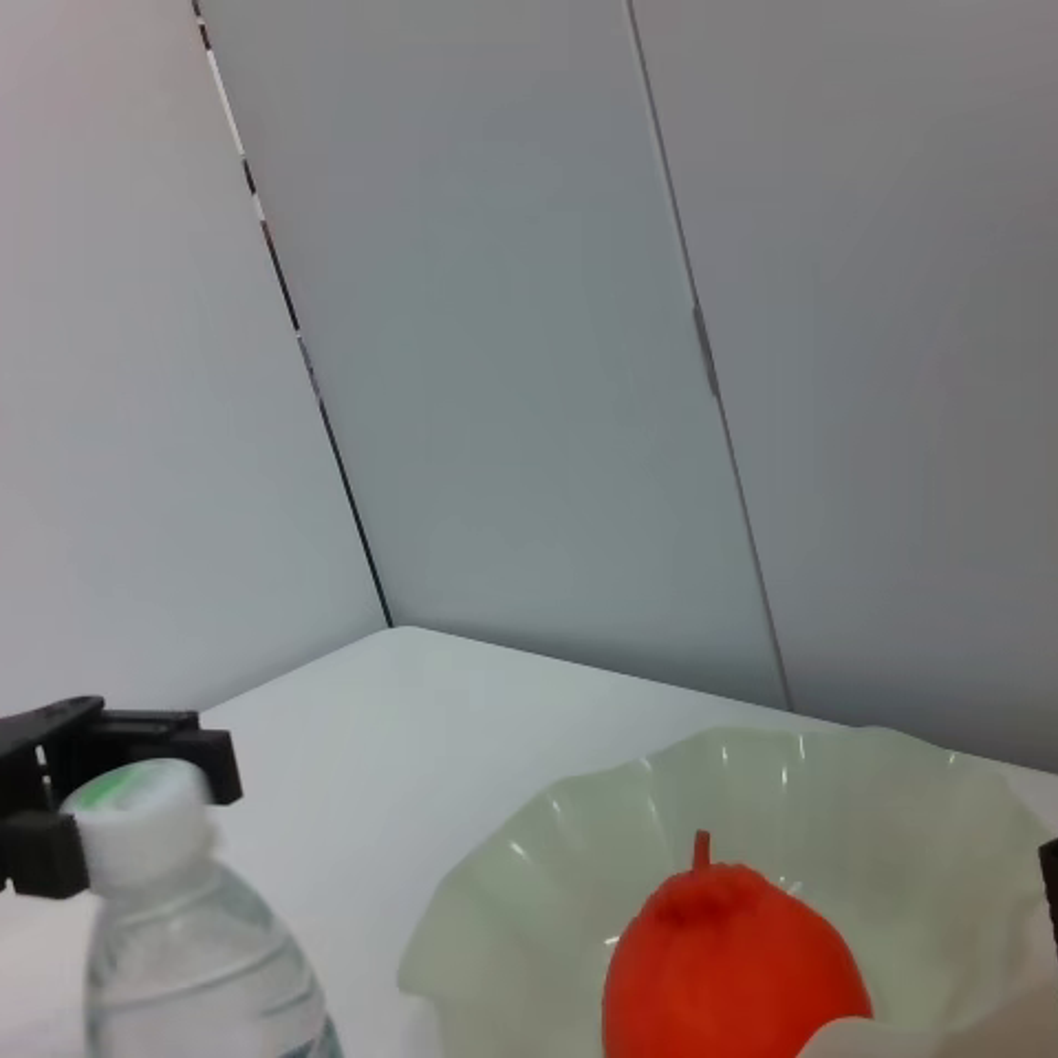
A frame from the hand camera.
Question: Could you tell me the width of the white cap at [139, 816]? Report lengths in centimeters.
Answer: 3 centimeters.

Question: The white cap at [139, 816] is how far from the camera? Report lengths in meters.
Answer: 0.32 meters.

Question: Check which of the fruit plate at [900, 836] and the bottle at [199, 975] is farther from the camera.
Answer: The fruit plate.

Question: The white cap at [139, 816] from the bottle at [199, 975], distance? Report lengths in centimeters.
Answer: 4 centimeters.

